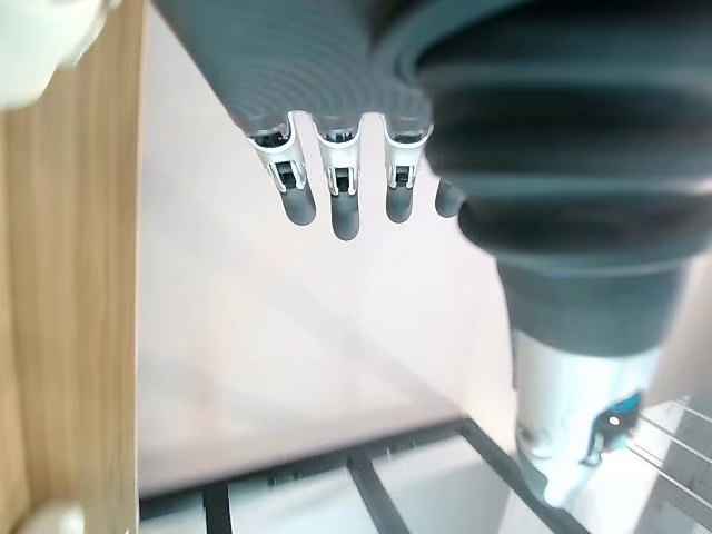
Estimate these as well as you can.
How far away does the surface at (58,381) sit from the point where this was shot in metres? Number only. 0.234
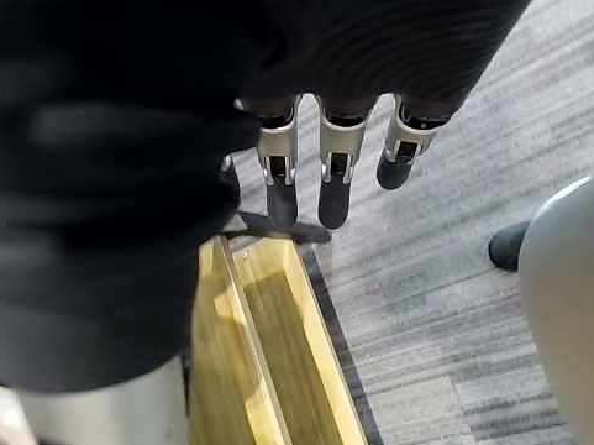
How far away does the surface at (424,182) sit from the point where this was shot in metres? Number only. 0.554
